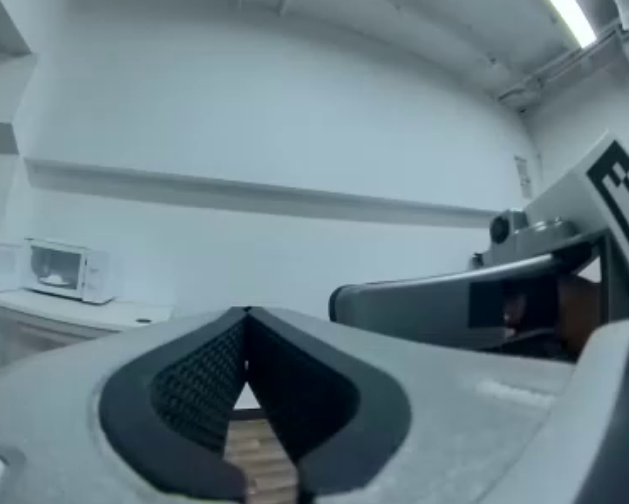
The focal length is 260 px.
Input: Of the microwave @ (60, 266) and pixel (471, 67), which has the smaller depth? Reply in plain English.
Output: The microwave @ (60, 266) is closer to the camera.
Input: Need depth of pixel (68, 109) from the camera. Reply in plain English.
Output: About 91.9 cm from the camera.
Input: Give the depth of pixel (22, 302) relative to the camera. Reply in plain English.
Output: Estimated at 63.7 cm.
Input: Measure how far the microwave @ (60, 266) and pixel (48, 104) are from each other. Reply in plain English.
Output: 102.8 cm
